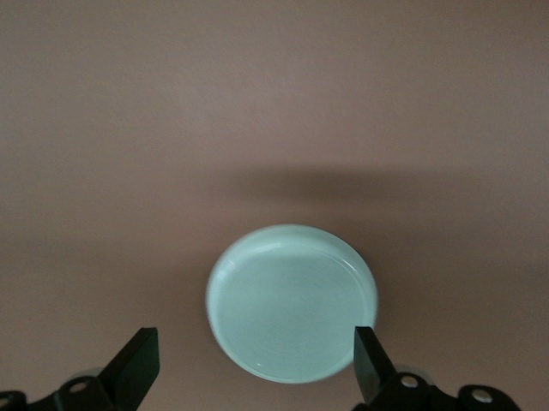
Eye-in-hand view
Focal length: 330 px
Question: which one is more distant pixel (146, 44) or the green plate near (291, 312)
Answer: the green plate near (291, 312)

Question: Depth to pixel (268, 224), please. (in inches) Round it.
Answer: It's about 13 in away.

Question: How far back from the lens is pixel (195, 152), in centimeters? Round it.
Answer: 33 cm.

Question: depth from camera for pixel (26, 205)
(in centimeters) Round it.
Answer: I'd say 34 cm.

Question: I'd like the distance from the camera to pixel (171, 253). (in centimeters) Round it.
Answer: It's roughly 35 cm from the lens.

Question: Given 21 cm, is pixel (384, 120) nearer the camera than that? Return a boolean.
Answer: False

